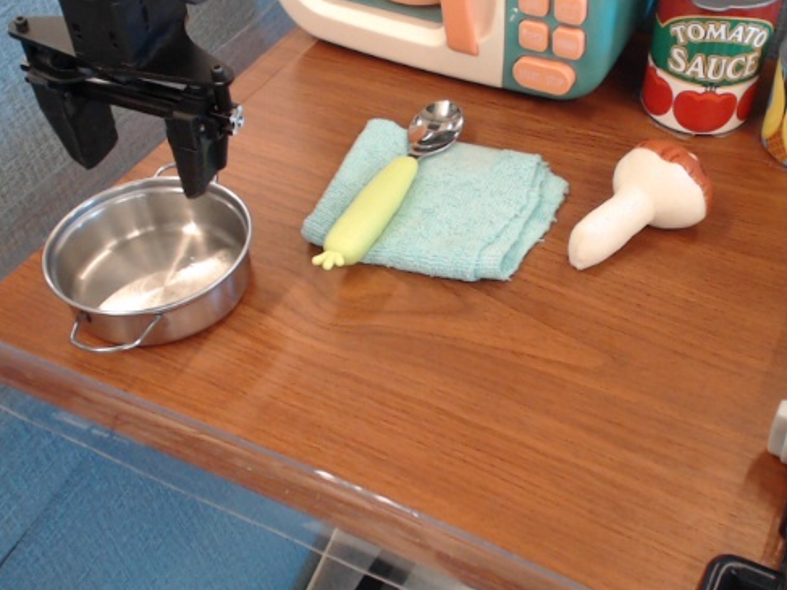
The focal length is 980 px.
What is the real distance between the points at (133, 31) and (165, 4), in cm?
2.5
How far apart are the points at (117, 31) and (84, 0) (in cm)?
1.6
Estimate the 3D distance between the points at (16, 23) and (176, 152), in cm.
8.6
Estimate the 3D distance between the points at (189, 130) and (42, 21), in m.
0.08
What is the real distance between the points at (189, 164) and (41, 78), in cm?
7.1
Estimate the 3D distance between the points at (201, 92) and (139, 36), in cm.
3.2
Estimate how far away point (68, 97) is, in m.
0.43
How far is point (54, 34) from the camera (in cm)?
41.6
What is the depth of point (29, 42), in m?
0.41
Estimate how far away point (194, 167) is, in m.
0.43
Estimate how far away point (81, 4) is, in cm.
38.3
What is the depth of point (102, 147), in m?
0.46
